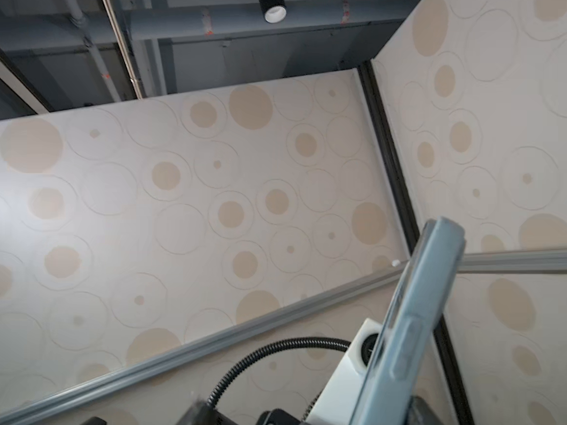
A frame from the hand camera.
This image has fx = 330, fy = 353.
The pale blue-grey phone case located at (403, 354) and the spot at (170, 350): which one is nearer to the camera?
pale blue-grey phone case located at (403, 354)
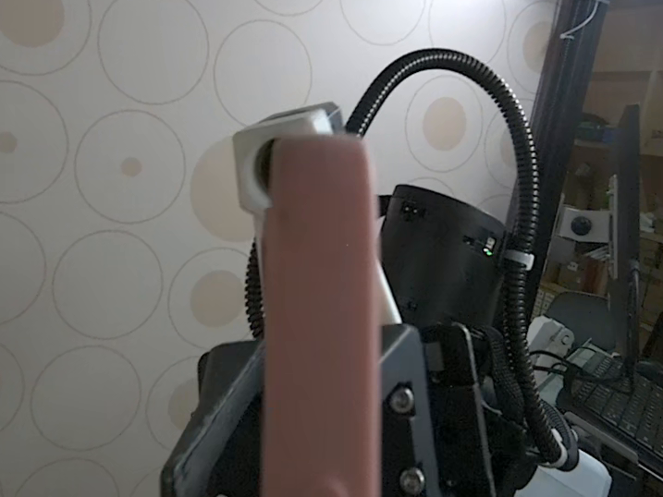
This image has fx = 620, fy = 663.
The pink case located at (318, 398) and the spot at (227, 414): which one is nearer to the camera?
pink case located at (318, 398)
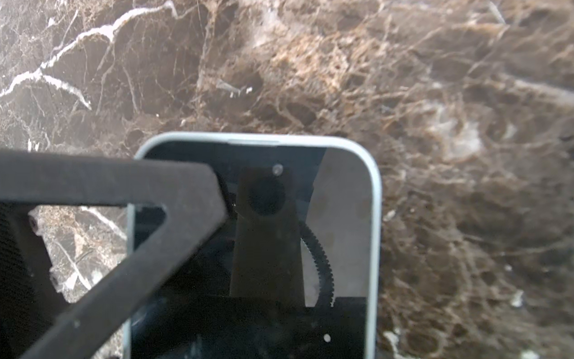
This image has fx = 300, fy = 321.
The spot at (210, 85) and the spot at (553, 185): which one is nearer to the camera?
spot at (553, 185)
